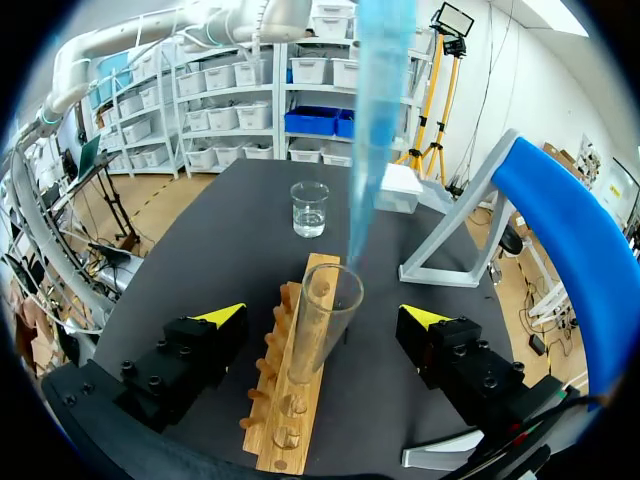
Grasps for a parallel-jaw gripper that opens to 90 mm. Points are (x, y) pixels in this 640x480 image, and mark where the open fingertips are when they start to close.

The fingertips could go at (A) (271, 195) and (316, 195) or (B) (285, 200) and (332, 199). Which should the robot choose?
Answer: B

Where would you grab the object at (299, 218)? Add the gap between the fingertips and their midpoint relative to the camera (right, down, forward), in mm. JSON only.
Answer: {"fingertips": [[285, 204], [332, 205]], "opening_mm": 84, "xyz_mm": [-27, -50, 371]}

